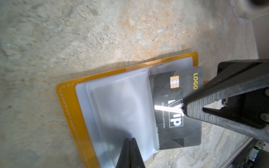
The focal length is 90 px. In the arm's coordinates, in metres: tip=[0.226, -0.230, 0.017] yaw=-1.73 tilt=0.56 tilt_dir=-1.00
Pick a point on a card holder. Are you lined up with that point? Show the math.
Card holder: at (68, 102)
Spot straight below the gripper: (127, 137)
Gap right in the image ~ -0.052 m
Gap up in the image ~ 0.043 m
Image right, in the arm's axes = (cos(yaw), sin(yaw)) = (cos(-1.73), sin(-1.73)) = (-0.159, -0.987)
Image up, in the arm's axes = (-sin(yaw), cos(yaw)) = (0.987, -0.159)
Move = gap right * image right + gap up * image up = -0.052 * (-0.159, -0.987) + 0.043 * (0.987, -0.159) = (0.051, 0.044) m
New position = tip + move = (0.226, -0.230) + (0.051, 0.044) = (0.277, -0.186) m
Distance to move = sqrt(0.051**2 + 0.044**2) = 0.067 m
Lined up (within 0.02 m)? 0.067 >= 0.02, so no
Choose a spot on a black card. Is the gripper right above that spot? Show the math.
Black card: at (179, 136)
Spot straight below the gripper: (127, 137)
Gap right in the image ~ 0.056 m
Gap up in the image ~ -0.003 m
Image right, in the arm's axes = (cos(yaw), sin(yaw)) = (cos(-1.73), sin(-1.73)) = (-0.159, -0.987)
Image up, in the arm's axes = (-sin(yaw), cos(yaw)) = (0.987, -0.159)
Move = gap right * image right + gap up * image up = 0.056 * (-0.159, -0.987) + (-0.003) * (0.987, -0.159) = (-0.012, -0.055) m
New position = tip + move = (0.226, -0.230) + (-0.012, -0.055) = (0.214, -0.285) m
Distance to move = sqrt((-0.012)**2 + (-0.055)**2) = 0.056 m
Lined up (within 0.02 m)? 0.056 >= 0.02, so no
